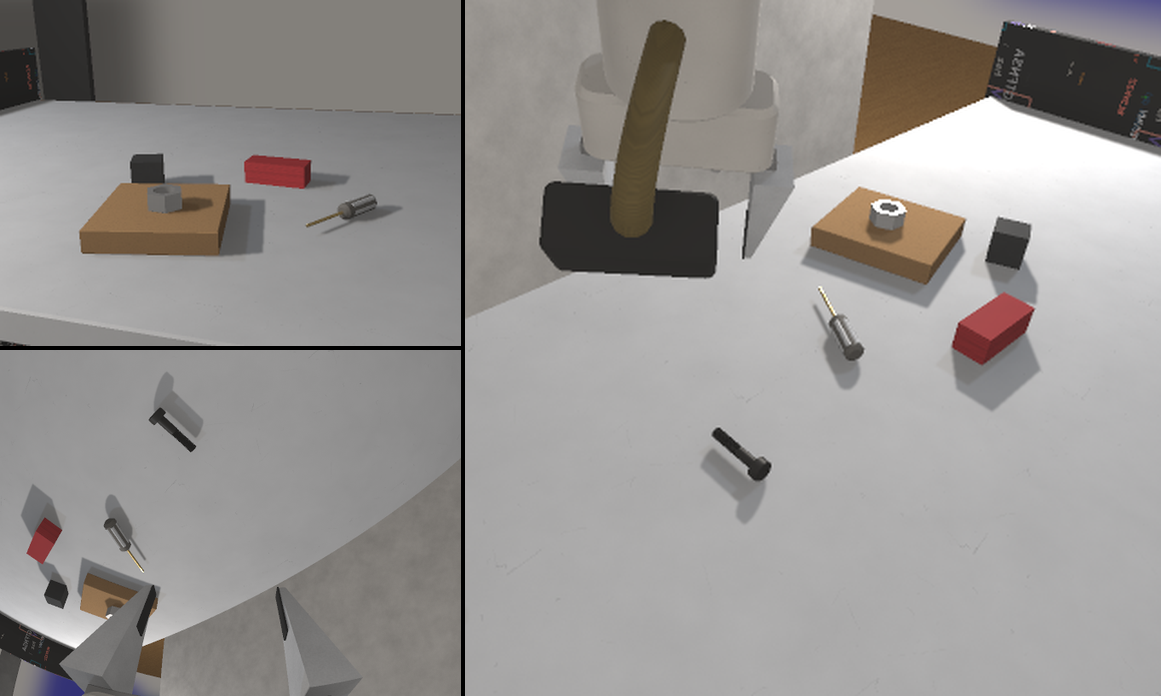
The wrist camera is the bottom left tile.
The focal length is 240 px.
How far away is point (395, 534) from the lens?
52.5cm

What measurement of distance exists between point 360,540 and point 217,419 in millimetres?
565

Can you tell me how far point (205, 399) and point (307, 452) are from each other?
0.108 m

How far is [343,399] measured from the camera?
182mm

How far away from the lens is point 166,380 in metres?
0.170

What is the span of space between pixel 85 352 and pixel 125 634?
21.2 cm

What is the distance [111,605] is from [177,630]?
0.595 feet

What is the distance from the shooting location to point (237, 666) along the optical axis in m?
0.678

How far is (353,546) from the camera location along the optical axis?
24.05 inches

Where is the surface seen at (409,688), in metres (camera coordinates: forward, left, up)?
(0.312, -0.358, -0.336)

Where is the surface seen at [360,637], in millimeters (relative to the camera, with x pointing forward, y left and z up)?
(463, -301, -267)

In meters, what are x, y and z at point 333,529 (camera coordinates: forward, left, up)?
(0.294, -0.133, -0.009)

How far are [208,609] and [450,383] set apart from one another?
0.496 meters

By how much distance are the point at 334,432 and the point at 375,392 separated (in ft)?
0.193

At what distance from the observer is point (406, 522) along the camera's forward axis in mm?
510

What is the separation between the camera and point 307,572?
0.688 m

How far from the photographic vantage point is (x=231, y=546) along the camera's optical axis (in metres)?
0.308

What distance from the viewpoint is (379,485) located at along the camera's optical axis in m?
0.248
